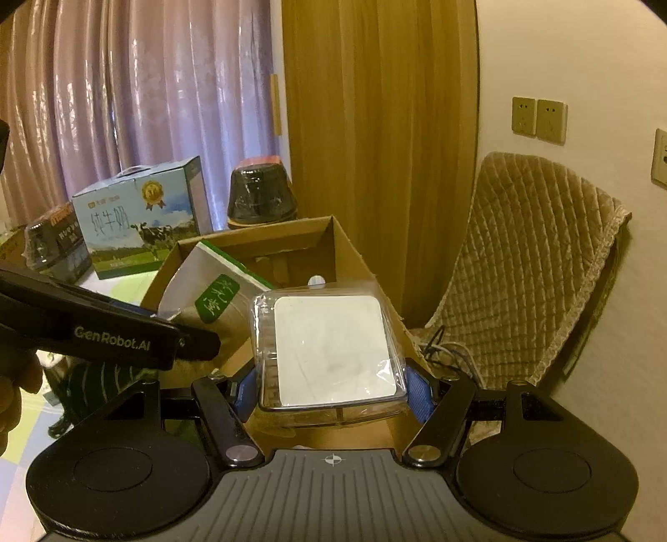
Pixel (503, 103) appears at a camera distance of 56 cm.
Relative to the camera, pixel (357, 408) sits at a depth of 12 cm.
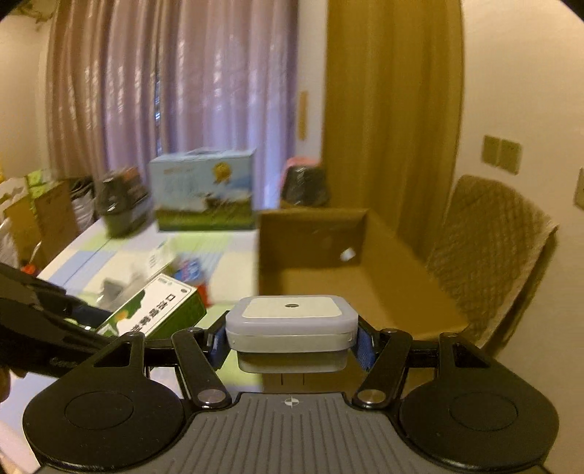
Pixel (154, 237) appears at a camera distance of 67 cm.
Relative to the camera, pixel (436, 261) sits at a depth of 84 cm.
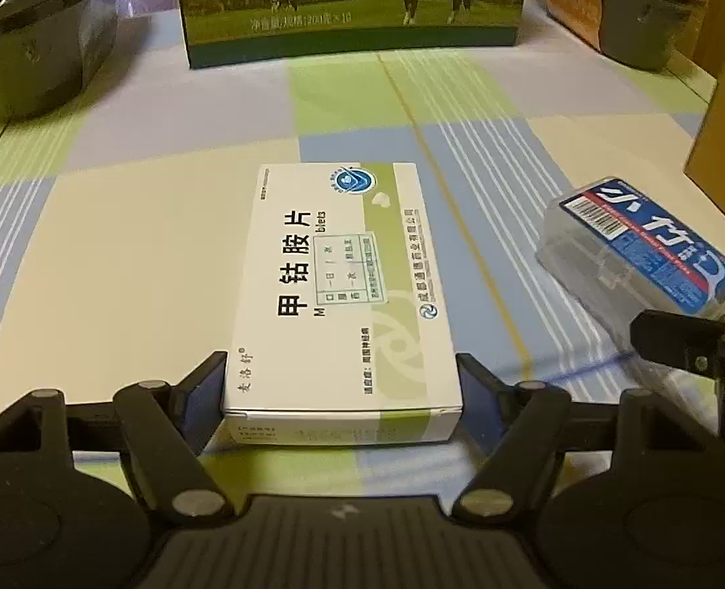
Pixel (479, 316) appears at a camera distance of 19 cm.
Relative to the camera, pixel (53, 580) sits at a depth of 4 cm.
